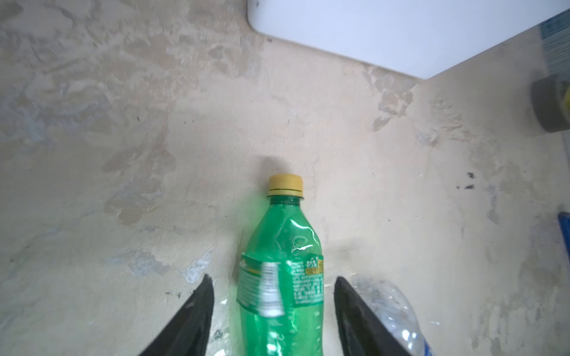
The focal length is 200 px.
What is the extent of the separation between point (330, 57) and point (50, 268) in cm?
29.7

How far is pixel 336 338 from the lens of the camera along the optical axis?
0.19m

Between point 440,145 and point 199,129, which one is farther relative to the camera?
point 440,145

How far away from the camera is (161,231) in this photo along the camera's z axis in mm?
153

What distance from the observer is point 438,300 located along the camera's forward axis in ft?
0.80

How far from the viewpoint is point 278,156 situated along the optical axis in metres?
0.19

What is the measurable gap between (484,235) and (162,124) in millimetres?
435

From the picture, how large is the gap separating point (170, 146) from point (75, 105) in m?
0.07

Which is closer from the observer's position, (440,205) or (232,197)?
(232,197)

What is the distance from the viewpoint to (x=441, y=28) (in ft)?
0.63

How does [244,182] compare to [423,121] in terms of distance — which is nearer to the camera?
[244,182]

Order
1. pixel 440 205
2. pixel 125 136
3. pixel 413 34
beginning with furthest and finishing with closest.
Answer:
pixel 440 205 > pixel 413 34 > pixel 125 136

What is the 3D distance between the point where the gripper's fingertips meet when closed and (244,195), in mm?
93

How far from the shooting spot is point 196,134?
0.17m

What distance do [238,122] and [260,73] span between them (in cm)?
5.5

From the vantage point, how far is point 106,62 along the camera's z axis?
15.5 centimetres

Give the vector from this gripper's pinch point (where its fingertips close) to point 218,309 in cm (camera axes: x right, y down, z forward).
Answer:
(-4.4, 5.2, 6.5)

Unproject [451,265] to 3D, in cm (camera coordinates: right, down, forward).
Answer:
(23.2, 11.4, 25.9)

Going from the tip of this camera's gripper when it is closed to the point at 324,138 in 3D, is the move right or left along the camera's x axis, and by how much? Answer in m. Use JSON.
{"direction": "right", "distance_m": 0.055}

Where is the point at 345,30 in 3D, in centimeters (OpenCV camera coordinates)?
(7.0, -12.8, 19.3)

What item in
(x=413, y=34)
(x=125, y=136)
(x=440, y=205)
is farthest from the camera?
(x=440, y=205)

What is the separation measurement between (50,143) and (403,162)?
1.109ft

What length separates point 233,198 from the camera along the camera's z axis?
0.17 metres

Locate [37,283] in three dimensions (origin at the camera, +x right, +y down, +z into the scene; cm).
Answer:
(-15.0, 6.7, 12.7)

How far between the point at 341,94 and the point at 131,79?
0.672 ft

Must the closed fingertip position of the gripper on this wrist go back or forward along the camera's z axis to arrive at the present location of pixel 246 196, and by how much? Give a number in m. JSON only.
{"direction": "forward", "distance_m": 0.085}

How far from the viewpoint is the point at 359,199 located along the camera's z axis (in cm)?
22.1
